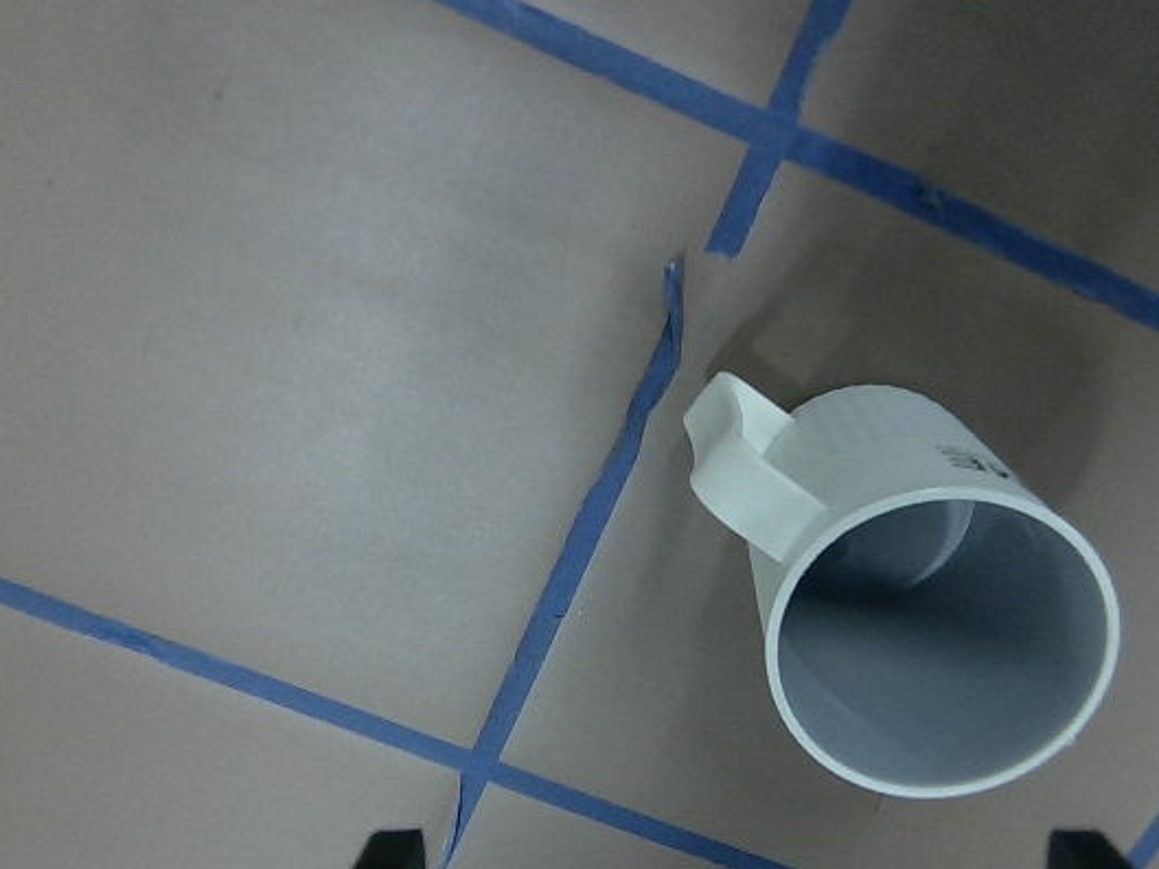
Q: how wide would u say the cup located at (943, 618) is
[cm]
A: 6.8 cm.
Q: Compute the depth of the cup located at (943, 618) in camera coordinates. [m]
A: 0.315 m.
